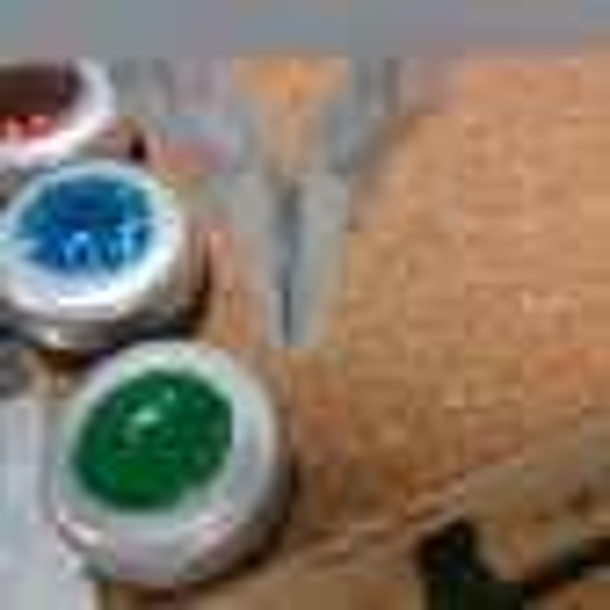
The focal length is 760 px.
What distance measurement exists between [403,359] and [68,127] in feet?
0.472

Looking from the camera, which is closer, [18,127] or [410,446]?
[410,446]

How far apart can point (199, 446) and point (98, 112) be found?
0.459 feet

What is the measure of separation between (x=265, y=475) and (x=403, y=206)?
0.130 meters

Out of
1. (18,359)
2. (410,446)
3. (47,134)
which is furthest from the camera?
(18,359)

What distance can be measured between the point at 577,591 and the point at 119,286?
10.70 inches

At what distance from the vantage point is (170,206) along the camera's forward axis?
250mm

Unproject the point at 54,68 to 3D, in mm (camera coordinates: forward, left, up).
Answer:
(284, 95, 88)

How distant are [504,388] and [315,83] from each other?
163 mm

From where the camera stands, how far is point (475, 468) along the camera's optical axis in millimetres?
232

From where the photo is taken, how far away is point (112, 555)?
0.642 feet

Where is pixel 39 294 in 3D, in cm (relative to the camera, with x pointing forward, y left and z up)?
(23.4, 8.3, 0.4)

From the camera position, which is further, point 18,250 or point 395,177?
point 395,177

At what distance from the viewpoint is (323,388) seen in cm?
25.2

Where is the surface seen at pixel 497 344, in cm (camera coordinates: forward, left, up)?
(25.5, -6.2, -1.3)

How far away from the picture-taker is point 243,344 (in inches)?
10.39

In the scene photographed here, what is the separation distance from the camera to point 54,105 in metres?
0.277

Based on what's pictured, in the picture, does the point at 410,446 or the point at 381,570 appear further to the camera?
the point at 381,570

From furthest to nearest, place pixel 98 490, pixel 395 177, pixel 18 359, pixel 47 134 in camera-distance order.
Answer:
pixel 18 359 → pixel 395 177 → pixel 47 134 → pixel 98 490

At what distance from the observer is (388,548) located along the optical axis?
0.257 metres

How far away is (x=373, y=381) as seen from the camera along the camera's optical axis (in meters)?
0.251

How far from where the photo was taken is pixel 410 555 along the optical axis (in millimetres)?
286

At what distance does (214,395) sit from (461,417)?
8.1 centimetres
